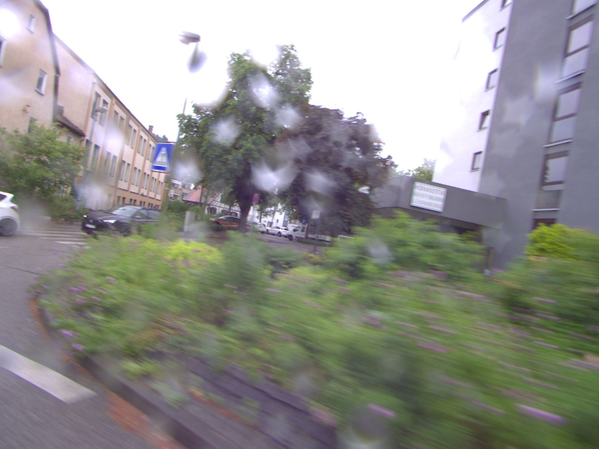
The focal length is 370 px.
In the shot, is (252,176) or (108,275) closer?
(108,275)

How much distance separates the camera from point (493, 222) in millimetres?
18043

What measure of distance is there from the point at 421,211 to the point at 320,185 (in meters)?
6.48

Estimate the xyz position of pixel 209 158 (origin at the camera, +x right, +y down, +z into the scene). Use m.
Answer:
(-6.64, -4.67, 27.22)

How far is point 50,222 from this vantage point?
18923 mm

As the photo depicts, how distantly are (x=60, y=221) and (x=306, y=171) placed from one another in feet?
47.6

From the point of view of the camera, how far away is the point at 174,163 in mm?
9858

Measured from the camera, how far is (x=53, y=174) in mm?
18216

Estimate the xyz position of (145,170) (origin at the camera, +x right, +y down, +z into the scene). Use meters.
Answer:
(-20.32, -6.88, 48.45)

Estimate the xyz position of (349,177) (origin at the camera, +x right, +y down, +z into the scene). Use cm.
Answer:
(191, -171, 1419)

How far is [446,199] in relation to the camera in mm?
17602

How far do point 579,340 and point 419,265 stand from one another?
192 cm

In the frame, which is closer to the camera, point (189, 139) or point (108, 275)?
point (108, 275)

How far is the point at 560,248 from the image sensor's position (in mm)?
11620

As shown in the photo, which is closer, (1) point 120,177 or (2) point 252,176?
(2) point 252,176

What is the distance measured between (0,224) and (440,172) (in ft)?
92.7

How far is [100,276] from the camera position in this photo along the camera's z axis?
5.21m

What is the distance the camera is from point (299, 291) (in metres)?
5.65

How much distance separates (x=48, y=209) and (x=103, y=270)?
18.1 m

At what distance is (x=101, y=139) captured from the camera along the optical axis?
3179 centimetres

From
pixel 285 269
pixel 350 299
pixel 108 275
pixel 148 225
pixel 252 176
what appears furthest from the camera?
pixel 252 176

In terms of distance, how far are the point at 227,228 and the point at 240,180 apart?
4731 millimetres

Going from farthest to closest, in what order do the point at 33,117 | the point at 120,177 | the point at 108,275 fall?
the point at 120,177
the point at 33,117
the point at 108,275
